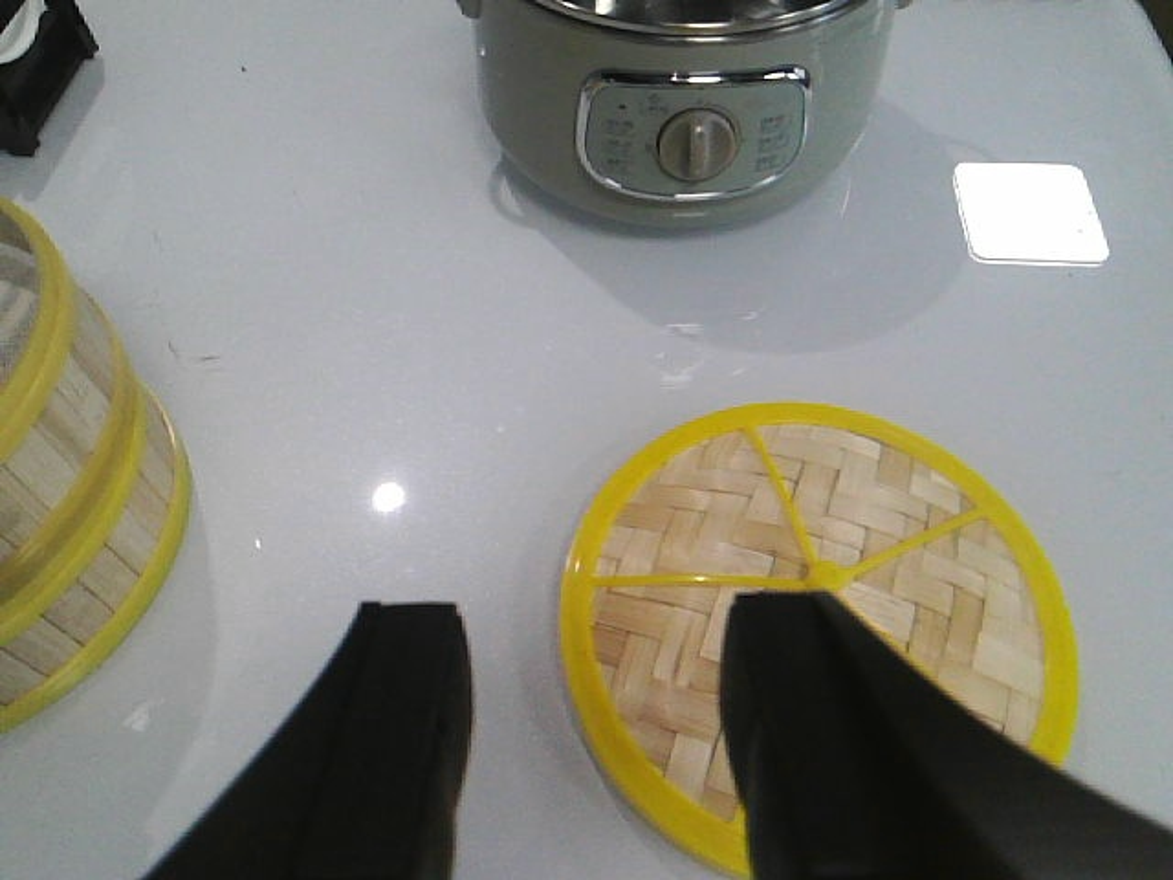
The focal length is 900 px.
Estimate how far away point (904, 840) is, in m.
0.073
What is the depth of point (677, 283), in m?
0.532
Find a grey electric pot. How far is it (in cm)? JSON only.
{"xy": [673, 114], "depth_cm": 45.6}
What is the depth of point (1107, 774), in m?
0.376
